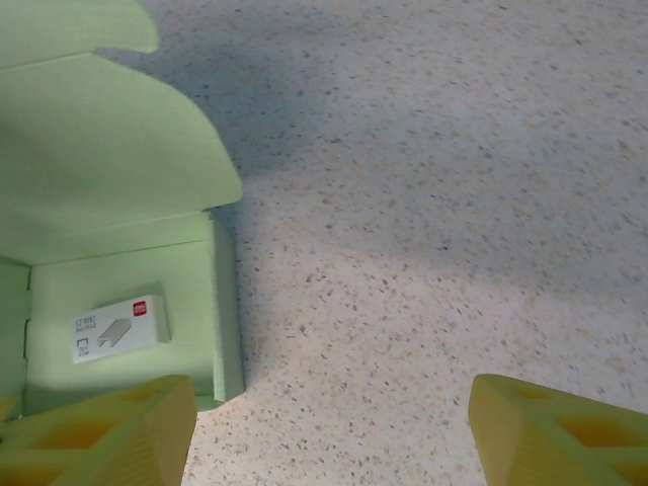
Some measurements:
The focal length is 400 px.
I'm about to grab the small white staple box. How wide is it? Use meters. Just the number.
0.029

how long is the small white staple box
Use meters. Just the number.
0.056

